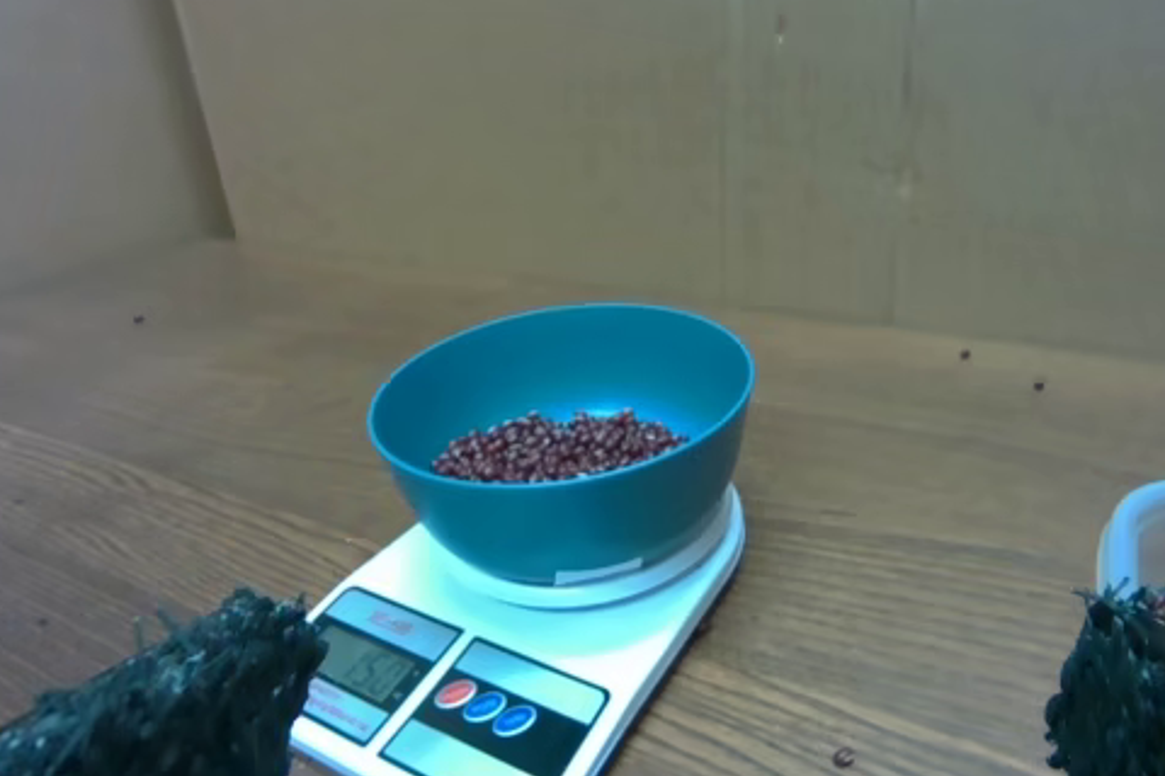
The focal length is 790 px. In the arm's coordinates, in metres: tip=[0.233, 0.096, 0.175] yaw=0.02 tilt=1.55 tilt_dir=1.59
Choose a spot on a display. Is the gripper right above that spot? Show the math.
Display: at (365, 668)
Spot straight below the gripper: below the picture
Gap right in the picture ≈ -0.142 m
Gap up in the picture ≈ 0.160 m
Picture right, in the arm's axes = (cos(yaw), sin(yaw)) = (cos(0.02), sin(0.02)) = (1.000, 0.020)
Picture up, in the arm's axes = (-sin(yaw), cos(yaw)) = (-0.020, 1.000)
Move = gap right * picture right + gap up * picture up = -0.142 * (1.000, 0.020) + 0.160 * (-0.020, 1.000) = (-0.145, 0.157) m
Target = tip + move = (0.233, 0.096) + (-0.145, 0.157) = (0.088, 0.253) m
Length of the move = sqrt((-0.145)^2 + 0.157^2) = 0.214 m
Lined up (within 0.02 m)? 0.214 >= 0.02, so no
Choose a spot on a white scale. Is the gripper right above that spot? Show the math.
White scale: at (489, 677)
Spot straight below the gripper: below the picture
Gap right in the picture ≈ -0.088 m
Gap up in the picture ≈ 0.150 m
Picture right, in the arm's axes = (cos(yaw), sin(yaw)) = (cos(0.02), sin(0.02)) = (1.000, 0.020)
Picture up, in the arm's axes = (-sin(yaw), cos(yaw)) = (-0.020, 1.000)
Move = gap right * picture right + gap up * picture up = -0.088 * (1.000, 0.020) + 0.150 * (-0.020, 1.000) = (-0.091, 0.148) m
Target = tip + move = (0.233, 0.096) + (-0.091, 0.148) = (0.142, 0.244) m
Length of the move = sqrt((-0.091)^2 + 0.148^2) = 0.174 m
Lined up (within 0.02 m)? 0.174 >= 0.02, so no
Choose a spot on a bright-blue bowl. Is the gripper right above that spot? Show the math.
Bright-blue bowl: at (600, 357)
Spot straight below the gripper: below the picture
Gap right in the picture ≈ -0.058 m
Gap up in the picture ≈ 0.315 m
Picture right, in the arm's axes = (cos(yaw), sin(yaw)) = (cos(0.02), sin(0.02)) = (1.000, 0.020)
Picture up, in the arm's axes = (-sin(yaw), cos(yaw)) = (-0.020, 1.000)
Move = gap right * picture right + gap up * picture up = -0.058 * (1.000, 0.020) + 0.315 * (-0.020, 1.000) = (-0.064, 0.314) m
Target = tip + move = (0.233, 0.096) + (-0.064, 0.314) = (0.169, 0.410) m
Length of the move = sqrt((-0.064)^2 + 0.314^2) = 0.320 m
Lined up (within 0.02 m)? 0.320 >= 0.02, so no
